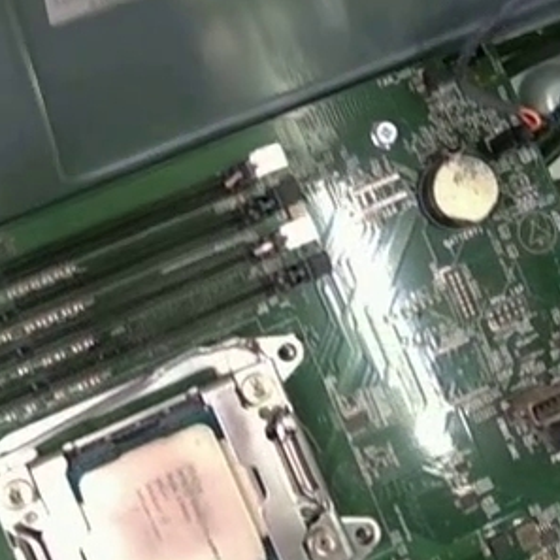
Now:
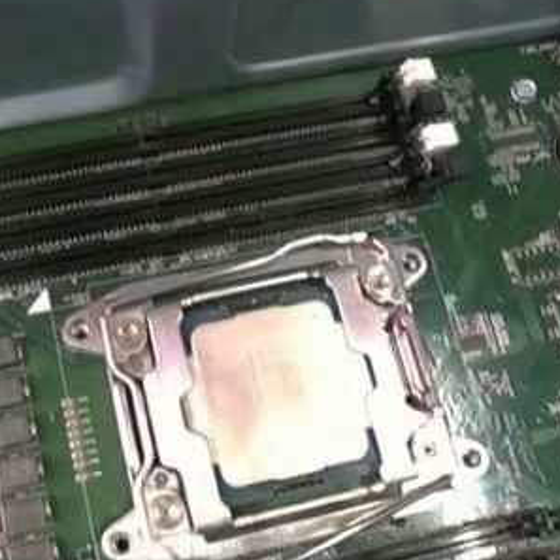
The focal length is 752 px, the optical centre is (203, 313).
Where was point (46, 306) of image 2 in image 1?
out of view
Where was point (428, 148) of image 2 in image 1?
[289, 246]
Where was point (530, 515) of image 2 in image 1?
out of view
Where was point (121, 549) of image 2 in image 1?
out of view
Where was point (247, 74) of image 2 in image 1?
[88, 180]
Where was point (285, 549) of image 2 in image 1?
out of view
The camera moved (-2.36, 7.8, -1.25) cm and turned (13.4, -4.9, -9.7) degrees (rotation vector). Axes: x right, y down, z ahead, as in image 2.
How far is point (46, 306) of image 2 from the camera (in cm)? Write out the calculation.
In image 1: out of view, so can't triangulate
Depth ≈ 20.1 cm
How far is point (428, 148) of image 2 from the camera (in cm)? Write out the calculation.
In image 1: (289, 246)
Lens distortion: small
With the camera's turn undone = (289, 246) rotated by (-13.4, 4.9, 9.7) degrees = (351, 444)
Disparity in y = 444 - 148 = 296 px
Pixels from centre = 444 - 313 = 131 px
Depth = (focal length × move down - pixels from centre × move ahead) / disparity = (752 × 7.8 - 131 × (-1.25)) / 296 = (5865.6 - (-163.75)) / 296 = 6029.35 / 296 = 20.4 cm
